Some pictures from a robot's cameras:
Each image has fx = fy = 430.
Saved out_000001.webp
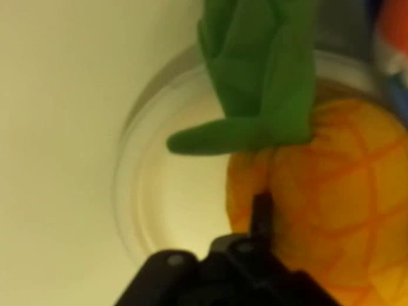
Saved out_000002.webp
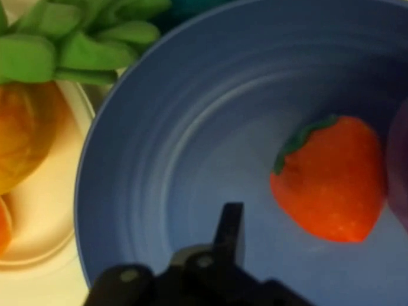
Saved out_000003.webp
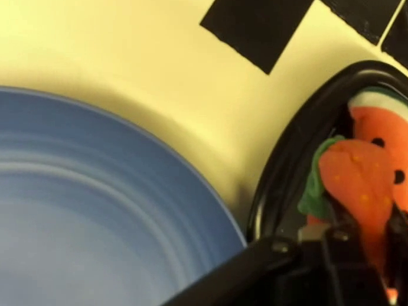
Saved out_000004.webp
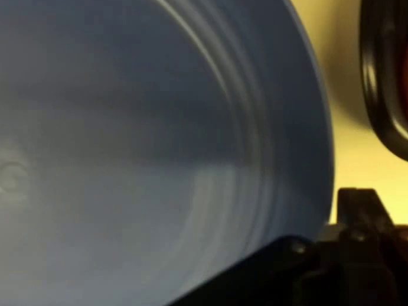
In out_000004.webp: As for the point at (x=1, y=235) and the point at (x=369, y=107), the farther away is the point at (x=1, y=235).
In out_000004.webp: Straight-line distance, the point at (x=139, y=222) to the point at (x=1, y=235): 0.056 m.
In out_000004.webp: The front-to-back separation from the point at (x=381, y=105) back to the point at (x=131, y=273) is 0.039 m.
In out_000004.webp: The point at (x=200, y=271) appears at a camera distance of 0.205 m.
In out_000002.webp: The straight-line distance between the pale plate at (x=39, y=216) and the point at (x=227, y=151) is 0.138 m.
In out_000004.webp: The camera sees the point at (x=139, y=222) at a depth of 0.202 m.
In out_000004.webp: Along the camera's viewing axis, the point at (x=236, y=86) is 0.182 m out.
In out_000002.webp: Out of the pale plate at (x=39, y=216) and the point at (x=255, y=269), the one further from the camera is the pale plate at (x=39, y=216).
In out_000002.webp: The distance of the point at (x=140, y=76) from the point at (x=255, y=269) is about 0.129 m.
